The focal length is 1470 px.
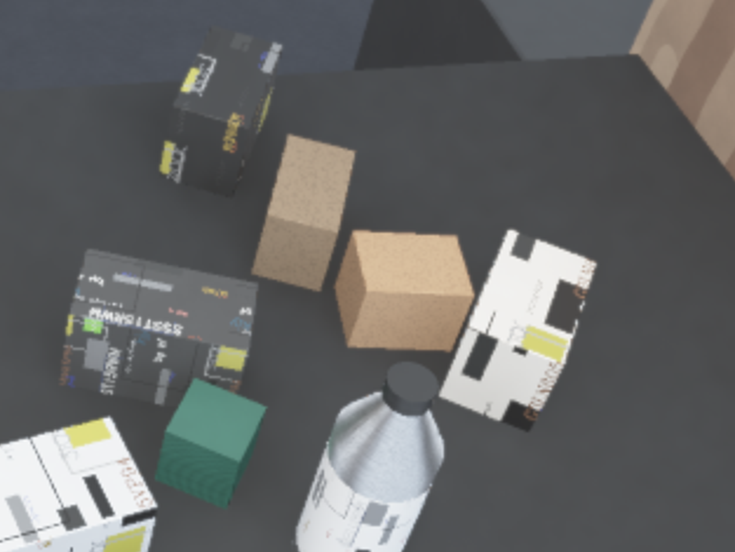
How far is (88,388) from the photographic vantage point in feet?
3.294

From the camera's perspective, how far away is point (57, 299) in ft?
3.473

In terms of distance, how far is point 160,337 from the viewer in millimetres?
965

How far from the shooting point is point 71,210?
1.129m

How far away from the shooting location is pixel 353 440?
85.8cm

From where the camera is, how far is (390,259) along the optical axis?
3.555ft

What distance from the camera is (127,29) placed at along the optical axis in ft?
8.305

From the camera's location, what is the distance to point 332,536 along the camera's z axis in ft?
2.954

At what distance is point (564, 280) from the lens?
109.0 centimetres

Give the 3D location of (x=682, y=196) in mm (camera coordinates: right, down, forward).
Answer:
(267, -68, 1321)
